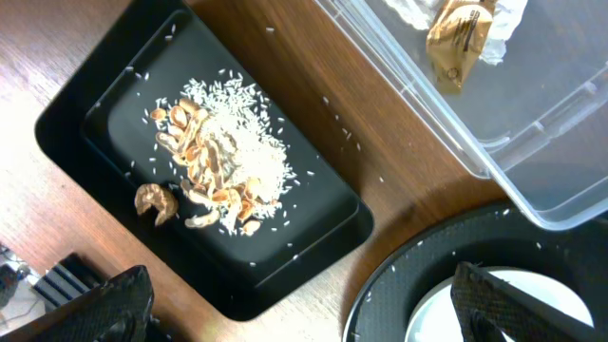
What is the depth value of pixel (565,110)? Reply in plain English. The camera depth at pixel (565,110) is 26.7 cm.
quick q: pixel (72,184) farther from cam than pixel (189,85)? yes
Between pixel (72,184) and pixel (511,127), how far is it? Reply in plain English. distance from pixel (511,127) to pixel (72,184) is roughly 43.9 cm
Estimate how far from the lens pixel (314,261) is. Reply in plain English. From the viewpoint of this photo, pixel (314,261) is 31.5 cm away.
